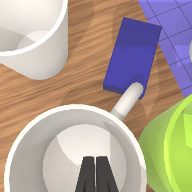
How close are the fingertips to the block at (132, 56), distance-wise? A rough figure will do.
5 inches
